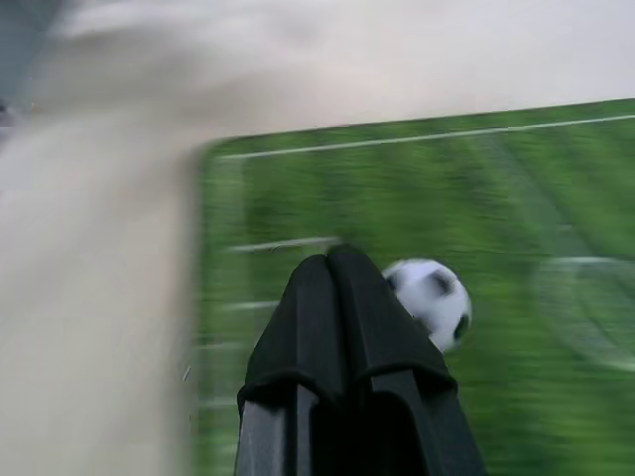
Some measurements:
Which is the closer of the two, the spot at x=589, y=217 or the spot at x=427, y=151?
The nearer one is the spot at x=589, y=217.
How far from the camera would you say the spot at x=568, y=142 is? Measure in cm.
16.9 cm or so.
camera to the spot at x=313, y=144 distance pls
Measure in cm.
Depth: 17.4 cm.
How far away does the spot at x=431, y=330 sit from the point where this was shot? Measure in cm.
I'd estimate 10.0 cm.
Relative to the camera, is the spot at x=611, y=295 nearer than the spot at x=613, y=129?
yes
